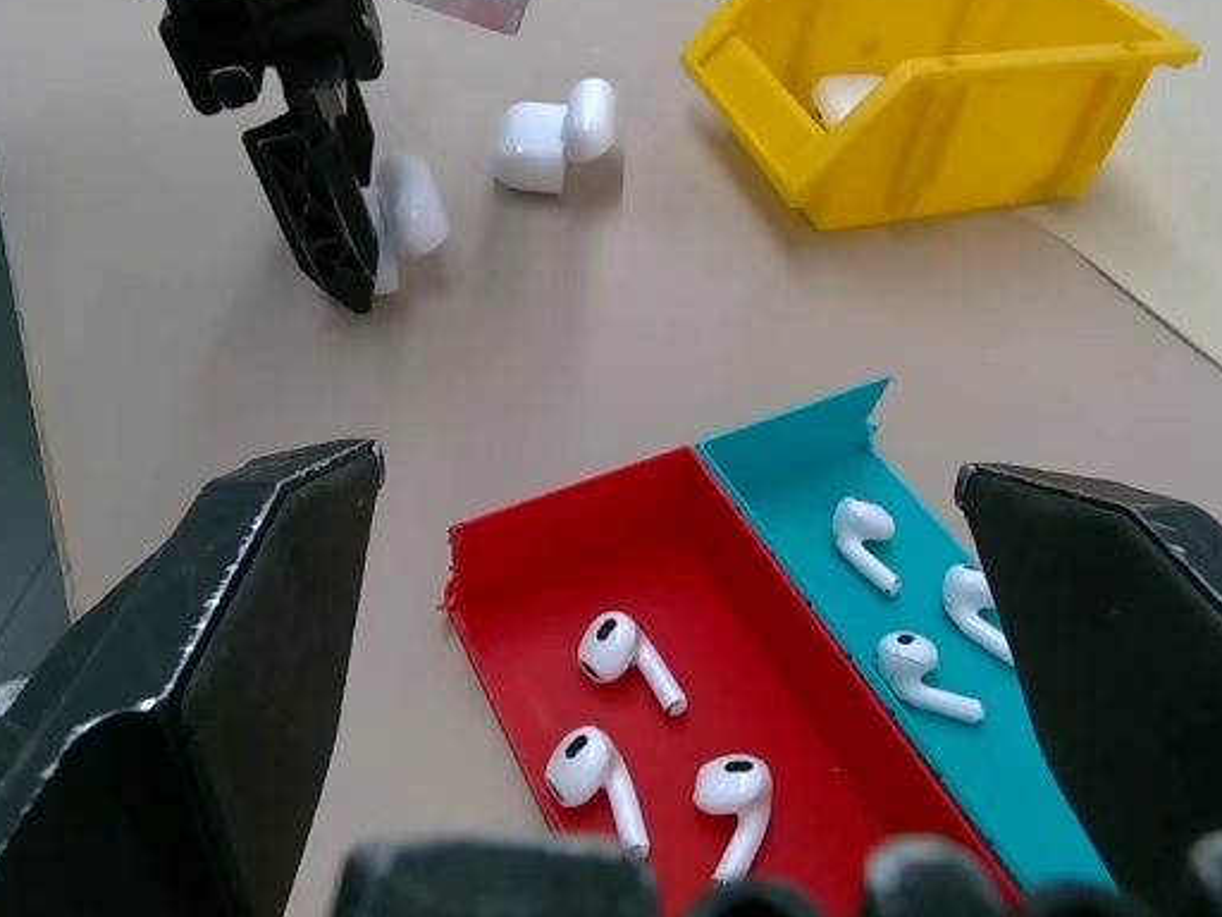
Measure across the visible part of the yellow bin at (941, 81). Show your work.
True size ≈ 17.5 cm
Endpoints: (704, 92), (1150, 72)
Size in the image = √((1150 − 704)² + (92 − 72)²) = 446 px
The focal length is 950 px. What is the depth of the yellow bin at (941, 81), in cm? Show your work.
Distance from the camera = focal length × true size / size in the image = 950 × 17.5 / 446 = 37.3 cm
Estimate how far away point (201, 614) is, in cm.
6.2
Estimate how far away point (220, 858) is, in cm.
6.1
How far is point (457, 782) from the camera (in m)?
0.222
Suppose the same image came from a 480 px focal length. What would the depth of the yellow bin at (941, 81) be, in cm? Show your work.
Distance from the camera = focal length × true size / size in the image = 480 × 17.5 / 446 = 18.8 cm
